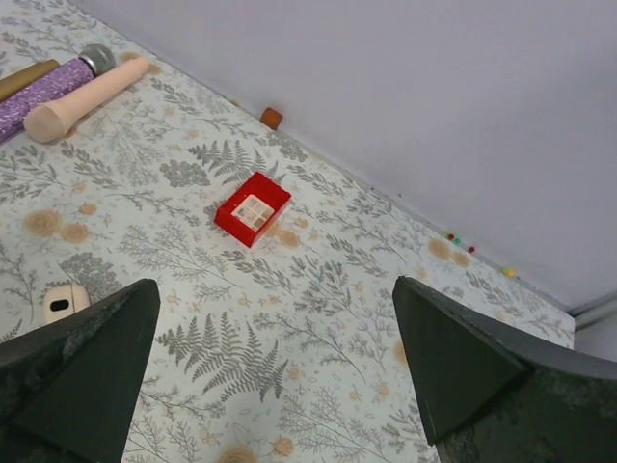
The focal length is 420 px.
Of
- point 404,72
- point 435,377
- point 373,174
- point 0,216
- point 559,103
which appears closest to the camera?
point 435,377

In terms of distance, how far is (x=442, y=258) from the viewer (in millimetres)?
687

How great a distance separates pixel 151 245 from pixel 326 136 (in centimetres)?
35.0

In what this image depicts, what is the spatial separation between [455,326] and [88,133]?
62.2cm

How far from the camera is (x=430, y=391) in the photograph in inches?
4.60

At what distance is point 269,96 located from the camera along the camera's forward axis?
2.326ft

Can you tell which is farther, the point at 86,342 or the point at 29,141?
the point at 29,141

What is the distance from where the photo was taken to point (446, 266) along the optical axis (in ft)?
2.230

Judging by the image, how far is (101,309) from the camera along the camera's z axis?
0.104 metres

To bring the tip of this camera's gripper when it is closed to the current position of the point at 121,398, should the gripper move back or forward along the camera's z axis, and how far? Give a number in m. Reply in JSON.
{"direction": "back", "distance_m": 0.038}

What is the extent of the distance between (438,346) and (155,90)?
0.689m

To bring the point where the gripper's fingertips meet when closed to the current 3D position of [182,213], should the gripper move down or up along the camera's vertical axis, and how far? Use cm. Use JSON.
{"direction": "up", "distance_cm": 4.5}

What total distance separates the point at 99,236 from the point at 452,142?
1.667 feet

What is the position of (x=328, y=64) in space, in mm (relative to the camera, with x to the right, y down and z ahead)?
(29, -249, 626)

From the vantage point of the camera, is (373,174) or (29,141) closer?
(29,141)

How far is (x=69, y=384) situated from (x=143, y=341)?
1.80 inches

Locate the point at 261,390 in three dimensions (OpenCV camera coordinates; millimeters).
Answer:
(-54, 182, 473)

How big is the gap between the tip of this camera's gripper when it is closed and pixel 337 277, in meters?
0.453

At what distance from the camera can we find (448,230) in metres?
0.735

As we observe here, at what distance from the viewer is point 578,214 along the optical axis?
623 millimetres

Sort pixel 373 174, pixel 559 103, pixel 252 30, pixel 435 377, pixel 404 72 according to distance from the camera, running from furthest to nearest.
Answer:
pixel 373 174 → pixel 252 30 → pixel 404 72 → pixel 559 103 → pixel 435 377

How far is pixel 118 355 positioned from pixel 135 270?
421mm

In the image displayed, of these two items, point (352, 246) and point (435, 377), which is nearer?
point (435, 377)

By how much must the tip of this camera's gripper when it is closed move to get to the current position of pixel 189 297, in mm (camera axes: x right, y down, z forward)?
(-135, 61, 354)

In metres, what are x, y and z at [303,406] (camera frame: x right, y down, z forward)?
(-0.007, 0.202, 0.480)

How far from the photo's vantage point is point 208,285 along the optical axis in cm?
52.0

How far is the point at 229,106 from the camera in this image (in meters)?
0.717
